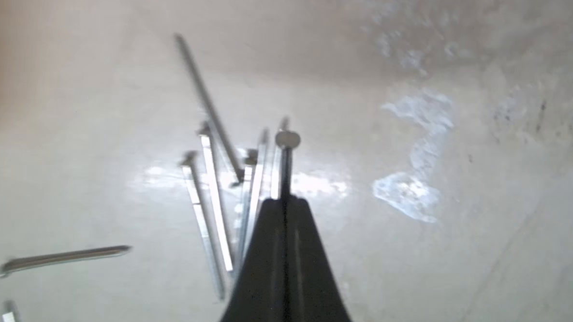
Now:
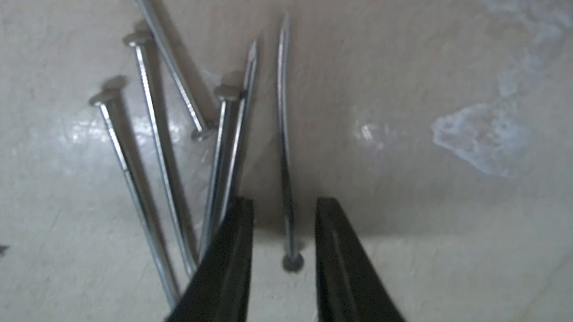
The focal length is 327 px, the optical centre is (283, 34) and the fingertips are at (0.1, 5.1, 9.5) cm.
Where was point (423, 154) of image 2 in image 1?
[369, 203]
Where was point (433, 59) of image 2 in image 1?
[368, 144]
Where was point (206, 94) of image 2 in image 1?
[238, 161]
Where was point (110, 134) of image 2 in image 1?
[188, 183]
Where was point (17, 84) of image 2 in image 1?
[143, 154]
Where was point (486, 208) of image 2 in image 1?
[416, 243]
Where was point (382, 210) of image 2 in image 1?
[346, 239]
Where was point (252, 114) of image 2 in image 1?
[263, 172]
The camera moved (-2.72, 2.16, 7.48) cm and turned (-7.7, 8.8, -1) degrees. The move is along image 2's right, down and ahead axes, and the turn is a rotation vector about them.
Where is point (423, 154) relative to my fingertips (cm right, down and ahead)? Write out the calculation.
Same point in image 1: (369, 203)
Lens distortion: small
Without the rotation = (369, 203) rotated by (7.7, -8.8, 1) degrees = (311, 148)
Parallax in x = 311 - 423 = -112 px
Pixels from centre = 311 - 283 = 28 px
Depth = (focal length × move right - pixels from centre × move ahead) / parallax = (327 × (-2.72) - 28 × 7.48) / (-112) = (-889.44 - 209.44) / (-112) = -1098.88 / (-112) = 9.8 cm
Right of the camera ≈ 4.2 cm
Down from the camera ≈ 3.4 cm
Offset = (right, down, depth) - fingertips = (4.2, 3.4, 9.8) - (0.1, 5.1, 9.5) = (4.1, -1.7, 0.3) cm
Is that point where the fingertips would close? maybe
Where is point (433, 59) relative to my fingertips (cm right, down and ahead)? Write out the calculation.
Same point in image 1: (368, 144)
Lens distortion: small
Without the rotation = (368, 144) rotated by (7.7, -8.8, 1) degrees = (313, 96)
Parallax in x = 313 - 433 = -120 px
Pixels from centre = 313 - 283 = 30 px
Depth = (focal length × move right - pixels from centre × move ahead) / parallax = (327 × (-2.72) - 30 × 7.48) / (-120) = (-889.44 - 224.4) / (-120) = -1113.84 / (-120) = 9.3 cm
Right of the camera = (x - centre x) × depth / focal length = (433 - 283) × 9.3 / 327 = 4.3 cm
Down from the camera = (y - centre y) × depth / focal length = (59 - 34) × 9.3 / 327 = 0.7 cm
Offset = (right, down, depth) - fingertips = (4.3, 0.7, 9.3) - (0.1, 5.1, 9.5) = (4.2, -4.4, -0.2) cm
Is that point where the fingertips would close? no
